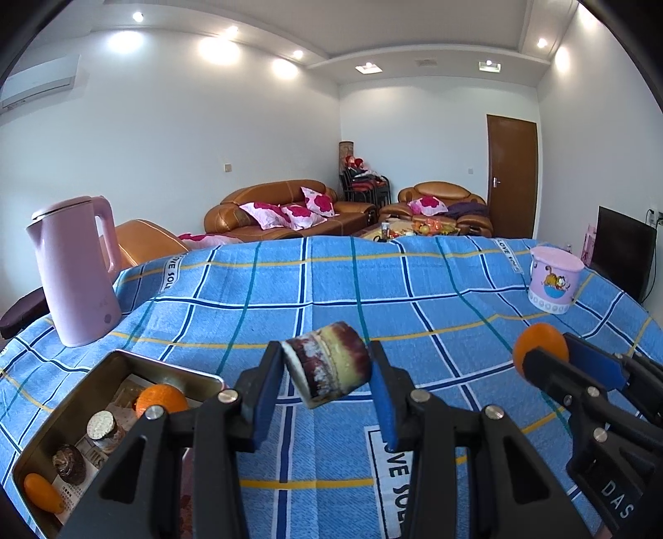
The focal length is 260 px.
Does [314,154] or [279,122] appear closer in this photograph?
[279,122]

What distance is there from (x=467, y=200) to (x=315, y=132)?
254.3cm

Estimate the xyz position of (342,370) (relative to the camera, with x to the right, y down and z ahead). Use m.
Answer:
(0.007, 0.034, 0.096)

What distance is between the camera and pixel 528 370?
0.095m

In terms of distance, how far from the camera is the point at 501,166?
2.957 metres

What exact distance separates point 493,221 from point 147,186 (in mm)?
4571

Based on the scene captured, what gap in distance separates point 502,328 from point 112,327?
0.560m

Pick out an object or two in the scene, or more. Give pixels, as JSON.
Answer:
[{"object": "pink kettle", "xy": [78, 270]}, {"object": "small orange fruit", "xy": [42, 491]}, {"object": "metal tray", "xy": [32, 452]}]

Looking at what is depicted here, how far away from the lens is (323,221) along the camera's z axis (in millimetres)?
2704

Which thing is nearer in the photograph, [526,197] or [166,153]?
[166,153]

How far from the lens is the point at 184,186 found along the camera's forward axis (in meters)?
2.063

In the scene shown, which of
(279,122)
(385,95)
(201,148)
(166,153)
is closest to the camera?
(166,153)

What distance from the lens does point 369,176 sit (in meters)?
3.638

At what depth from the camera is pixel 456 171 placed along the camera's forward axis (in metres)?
3.364

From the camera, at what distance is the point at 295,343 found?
0.103 m

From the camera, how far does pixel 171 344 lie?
0.882 ft

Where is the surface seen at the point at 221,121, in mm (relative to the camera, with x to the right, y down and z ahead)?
(-1116, -1756, 2174)

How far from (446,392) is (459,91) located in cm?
465.3
